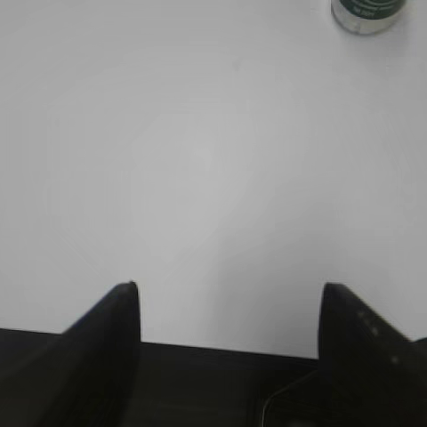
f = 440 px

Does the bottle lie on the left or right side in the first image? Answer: right
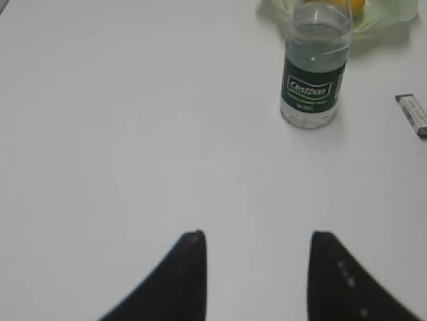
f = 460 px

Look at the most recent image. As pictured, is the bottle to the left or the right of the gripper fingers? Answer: right
